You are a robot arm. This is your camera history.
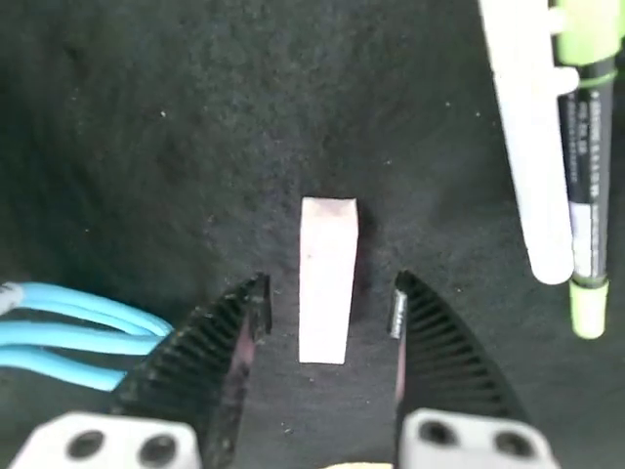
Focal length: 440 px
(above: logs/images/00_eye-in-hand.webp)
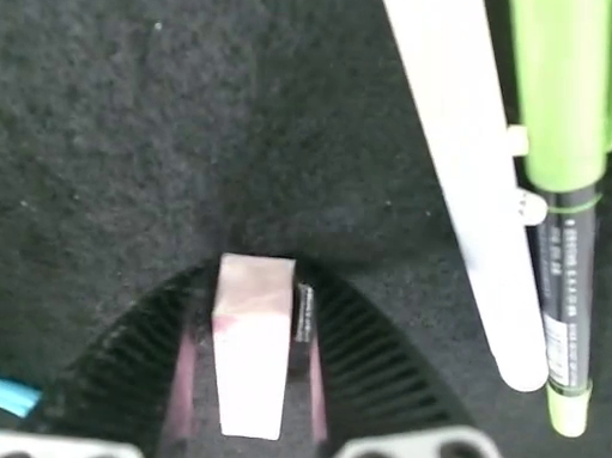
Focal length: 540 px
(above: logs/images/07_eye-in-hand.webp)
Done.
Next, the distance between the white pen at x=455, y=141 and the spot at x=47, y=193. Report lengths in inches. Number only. 3.1
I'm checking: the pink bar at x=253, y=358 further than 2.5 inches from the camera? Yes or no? Yes
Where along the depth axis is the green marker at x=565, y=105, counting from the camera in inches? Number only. 3.2
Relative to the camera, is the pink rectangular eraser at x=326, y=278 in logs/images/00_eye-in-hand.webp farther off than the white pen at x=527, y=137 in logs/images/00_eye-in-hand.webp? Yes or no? Yes
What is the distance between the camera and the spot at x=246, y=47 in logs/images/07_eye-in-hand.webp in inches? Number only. 3.3
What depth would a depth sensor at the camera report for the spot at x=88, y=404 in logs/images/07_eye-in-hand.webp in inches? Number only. 3.4
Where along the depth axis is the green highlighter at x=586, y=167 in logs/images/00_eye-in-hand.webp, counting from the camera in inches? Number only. 4.4
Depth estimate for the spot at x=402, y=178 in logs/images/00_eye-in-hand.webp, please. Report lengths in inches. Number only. 5.0
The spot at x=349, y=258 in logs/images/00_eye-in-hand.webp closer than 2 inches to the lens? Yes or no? No
